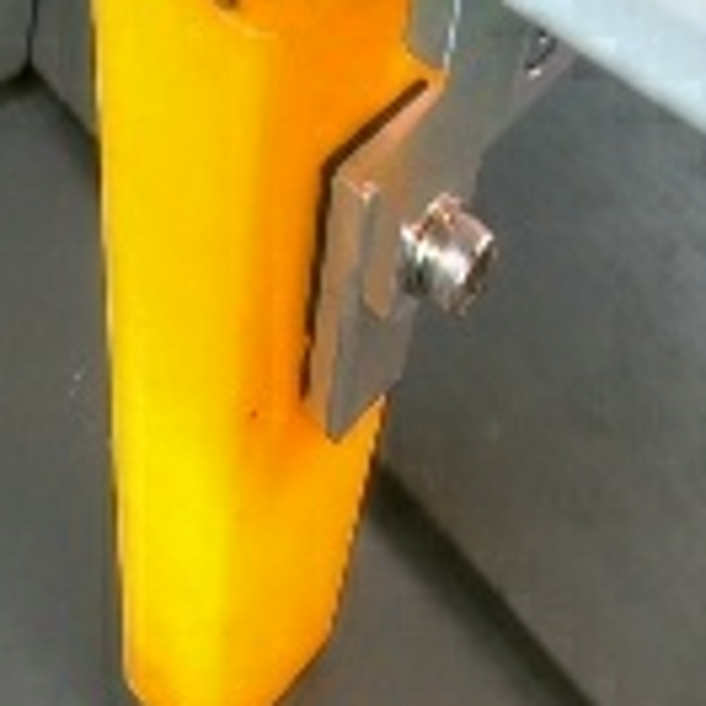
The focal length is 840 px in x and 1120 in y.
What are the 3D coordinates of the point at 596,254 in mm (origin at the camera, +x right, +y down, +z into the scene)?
(62, -19, 235)

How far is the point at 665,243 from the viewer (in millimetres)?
229

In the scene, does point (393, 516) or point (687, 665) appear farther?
point (393, 516)

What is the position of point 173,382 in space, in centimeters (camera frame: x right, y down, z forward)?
(-2.9, 0.4, 13.5)

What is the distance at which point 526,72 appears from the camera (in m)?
0.11

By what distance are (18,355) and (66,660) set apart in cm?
8.5

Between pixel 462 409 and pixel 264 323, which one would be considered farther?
pixel 462 409

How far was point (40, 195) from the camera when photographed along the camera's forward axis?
0.30 meters

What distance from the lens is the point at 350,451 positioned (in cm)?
17.5

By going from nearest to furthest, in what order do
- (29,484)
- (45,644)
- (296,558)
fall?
(296,558) → (45,644) → (29,484)

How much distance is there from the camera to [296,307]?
0.423 feet

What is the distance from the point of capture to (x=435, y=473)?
24.0 centimetres

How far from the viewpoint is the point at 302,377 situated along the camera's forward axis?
0.14 metres

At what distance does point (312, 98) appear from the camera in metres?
0.11

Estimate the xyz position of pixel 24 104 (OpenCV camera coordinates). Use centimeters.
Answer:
(-13.0, -7.5, 32.5)

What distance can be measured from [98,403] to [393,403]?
9.0cm

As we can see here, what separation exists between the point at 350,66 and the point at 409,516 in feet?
0.51

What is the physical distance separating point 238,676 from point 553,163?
13.5 cm

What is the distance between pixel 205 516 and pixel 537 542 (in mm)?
111

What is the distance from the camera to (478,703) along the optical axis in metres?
0.22

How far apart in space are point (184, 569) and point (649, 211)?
0.463 feet

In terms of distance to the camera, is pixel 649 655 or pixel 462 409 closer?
pixel 649 655

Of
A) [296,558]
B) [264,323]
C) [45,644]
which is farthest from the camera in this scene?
[45,644]
